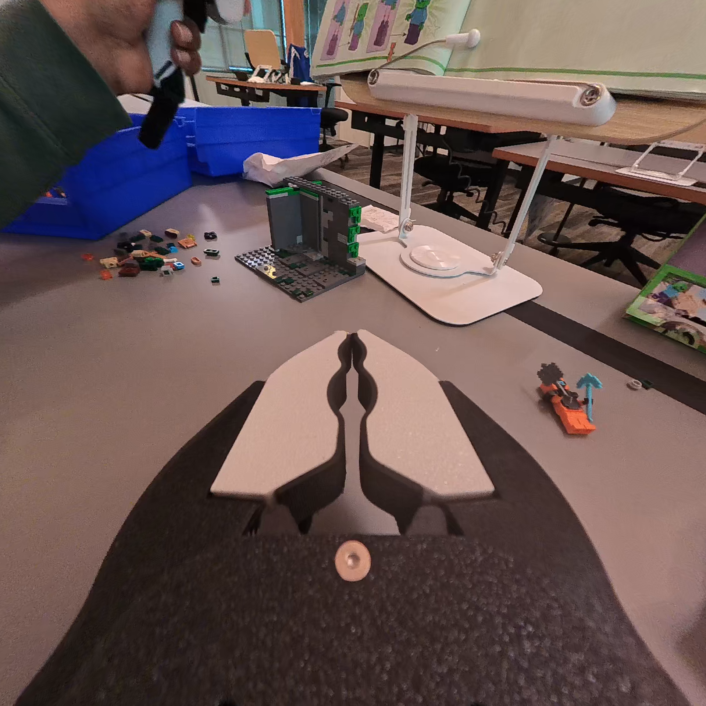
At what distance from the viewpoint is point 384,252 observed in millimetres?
390

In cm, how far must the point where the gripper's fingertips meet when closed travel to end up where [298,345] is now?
12.0

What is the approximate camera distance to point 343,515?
0.517 ft

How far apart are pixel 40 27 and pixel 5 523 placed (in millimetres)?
322

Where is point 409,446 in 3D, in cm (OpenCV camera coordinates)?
(1.4, 2.3, 7.4)

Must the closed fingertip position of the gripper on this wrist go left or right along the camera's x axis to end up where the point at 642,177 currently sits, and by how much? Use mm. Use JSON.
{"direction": "right", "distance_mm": 1027}

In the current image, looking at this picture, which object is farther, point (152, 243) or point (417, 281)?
point (152, 243)

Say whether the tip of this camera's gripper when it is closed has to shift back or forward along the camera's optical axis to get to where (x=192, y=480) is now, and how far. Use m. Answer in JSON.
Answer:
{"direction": "back", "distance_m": 0.078}

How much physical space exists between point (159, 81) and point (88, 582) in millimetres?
373

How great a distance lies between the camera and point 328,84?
3484 mm

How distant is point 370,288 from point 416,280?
0.180 ft

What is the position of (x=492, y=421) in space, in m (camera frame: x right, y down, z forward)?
(0.038, 0.019, 0.081)

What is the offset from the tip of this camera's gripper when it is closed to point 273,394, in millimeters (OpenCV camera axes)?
(-24, 21, -54)

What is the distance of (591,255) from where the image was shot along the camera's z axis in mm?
2203

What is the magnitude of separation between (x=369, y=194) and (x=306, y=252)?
0.306 m

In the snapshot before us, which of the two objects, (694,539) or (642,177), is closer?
(694,539)

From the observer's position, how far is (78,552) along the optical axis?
0.458ft

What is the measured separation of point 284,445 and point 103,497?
15.2 cm

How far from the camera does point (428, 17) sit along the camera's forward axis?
9.82 inches

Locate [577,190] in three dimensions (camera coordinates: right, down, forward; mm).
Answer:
(973, -704, 1281)

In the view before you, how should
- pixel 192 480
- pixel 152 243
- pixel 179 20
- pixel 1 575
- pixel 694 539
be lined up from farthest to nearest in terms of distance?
1. pixel 152 243
2. pixel 179 20
3. pixel 694 539
4. pixel 1 575
5. pixel 192 480

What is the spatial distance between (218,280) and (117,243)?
0.569ft

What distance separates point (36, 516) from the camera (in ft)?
0.489

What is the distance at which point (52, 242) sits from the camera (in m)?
0.363

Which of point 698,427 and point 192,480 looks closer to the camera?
point 192,480

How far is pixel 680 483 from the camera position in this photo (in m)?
0.183

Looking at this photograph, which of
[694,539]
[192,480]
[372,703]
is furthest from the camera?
[694,539]
